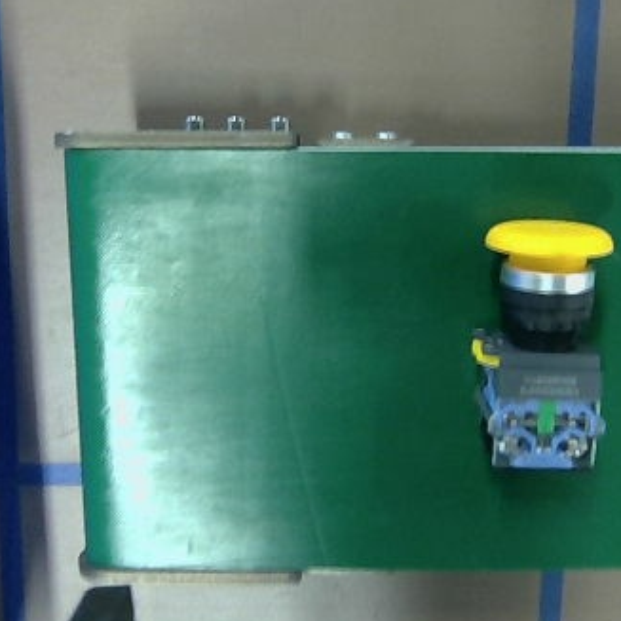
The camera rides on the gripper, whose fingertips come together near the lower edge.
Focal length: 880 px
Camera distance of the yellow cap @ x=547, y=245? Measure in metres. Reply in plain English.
I'd estimate 0.296 m.
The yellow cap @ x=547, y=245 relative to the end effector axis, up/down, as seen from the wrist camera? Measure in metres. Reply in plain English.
0.056 m up in the tool frame.
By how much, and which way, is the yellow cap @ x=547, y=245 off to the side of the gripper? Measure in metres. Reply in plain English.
0.056 m right or so.
